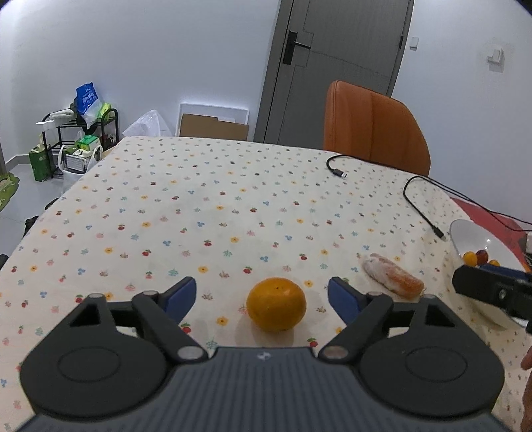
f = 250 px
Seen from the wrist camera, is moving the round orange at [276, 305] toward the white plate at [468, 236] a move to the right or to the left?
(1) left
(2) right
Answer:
(2) right
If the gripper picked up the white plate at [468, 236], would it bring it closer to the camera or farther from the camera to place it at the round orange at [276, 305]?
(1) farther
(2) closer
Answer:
(2) closer
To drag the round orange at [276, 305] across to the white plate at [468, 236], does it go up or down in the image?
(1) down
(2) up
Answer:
(2) up
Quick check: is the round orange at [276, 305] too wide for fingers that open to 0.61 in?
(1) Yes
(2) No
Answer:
(1) Yes
